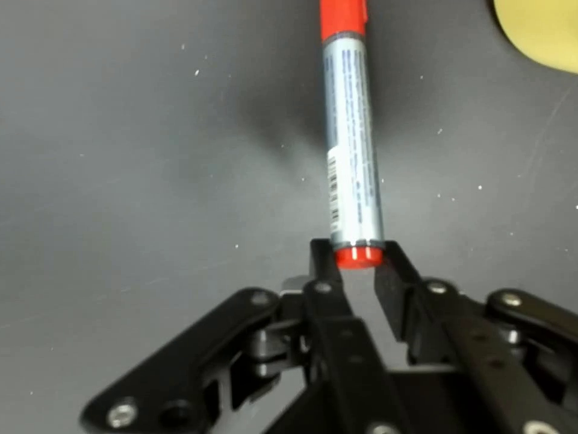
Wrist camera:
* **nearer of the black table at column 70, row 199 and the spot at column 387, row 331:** black table at column 70, row 199
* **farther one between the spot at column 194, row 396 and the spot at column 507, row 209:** spot at column 507, row 209
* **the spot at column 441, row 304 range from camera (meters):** 0.120
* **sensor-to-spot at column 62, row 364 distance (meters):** 0.293
